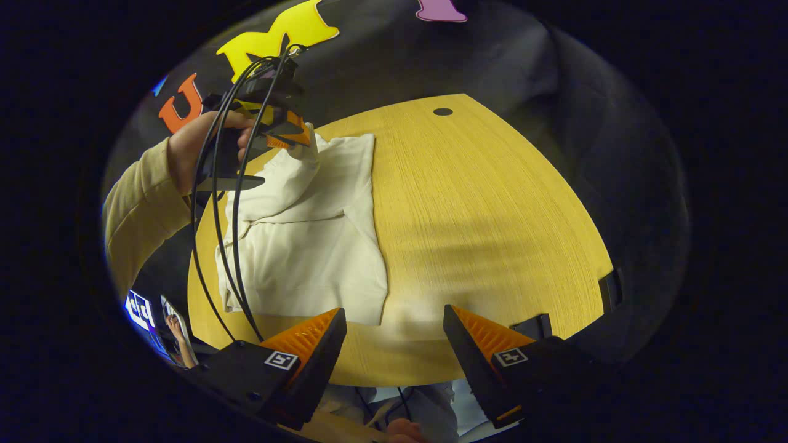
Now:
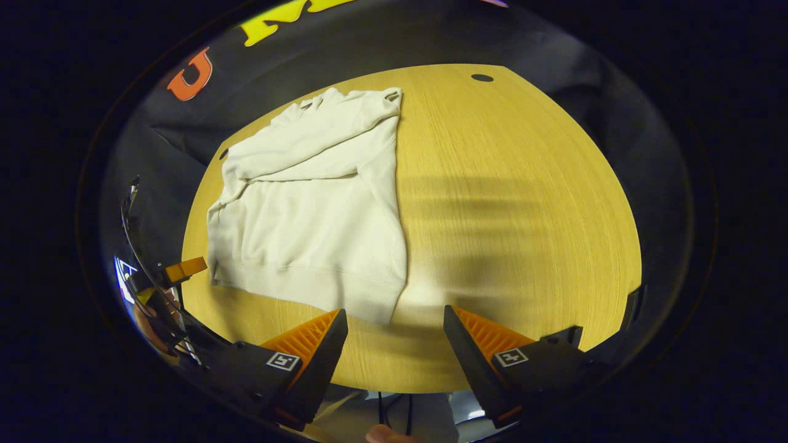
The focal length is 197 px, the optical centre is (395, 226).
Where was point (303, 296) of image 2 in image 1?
[310, 312]
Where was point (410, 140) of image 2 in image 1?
[382, 182]
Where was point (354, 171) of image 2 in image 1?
[342, 212]
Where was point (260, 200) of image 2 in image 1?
[265, 239]
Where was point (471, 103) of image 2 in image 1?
[431, 141]
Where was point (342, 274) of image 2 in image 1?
[340, 291]
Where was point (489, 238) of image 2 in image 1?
[447, 253]
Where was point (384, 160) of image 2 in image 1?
[363, 202]
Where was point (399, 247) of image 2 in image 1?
[380, 267]
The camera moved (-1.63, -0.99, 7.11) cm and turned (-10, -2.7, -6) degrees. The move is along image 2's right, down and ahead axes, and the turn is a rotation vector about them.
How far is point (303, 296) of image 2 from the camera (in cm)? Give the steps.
Match in image 1: (310, 312)
Lens distortion: too large to triangulate
Depth by eye ≈ 20.6 cm
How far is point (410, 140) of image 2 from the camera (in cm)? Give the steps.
Match in image 1: (382, 182)
Lens distortion: too large to triangulate
Depth by eye ≈ 25.9 cm
